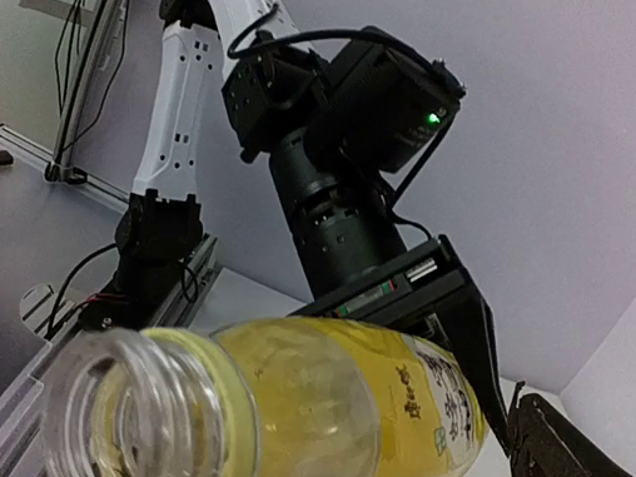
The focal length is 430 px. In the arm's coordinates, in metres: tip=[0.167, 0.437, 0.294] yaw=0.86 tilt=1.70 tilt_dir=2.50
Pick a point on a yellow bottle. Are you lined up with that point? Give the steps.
Yellow bottle: pixel (278, 413)
Going straight down, the gripper lands at: (351, 428)
Gap right in the image ≈ -0.023 m
Gap up in the image ≈ -0.027 m, ignoring height (the point only appears above the landing spot because of the viewpoint)
Image right, in the arm's axes = (cos(yaw), sin(yaw)) = (cos(0.86), sin(0.86)) = (0.652, 0.758)
Image up, in the arm's axes = (-sin(yaw), cos(yaw)) = (-0.758, 0.652)
Move = gap right · image right + gap up · image up = -0.023 · (0.652, 0.758) + (-0.027) · (-0.758, 0.652) = (0.005, -0.035) m
Goal = tip + move = (0.167, 0.437) + (0.005, -0.035) = (0.172, 0.402) m
Length of the move = √(0.005² + (-0.035)²) = 0.035 m
Lined up (within 0.02 m)? 0.035 ≥ 0.02, so no
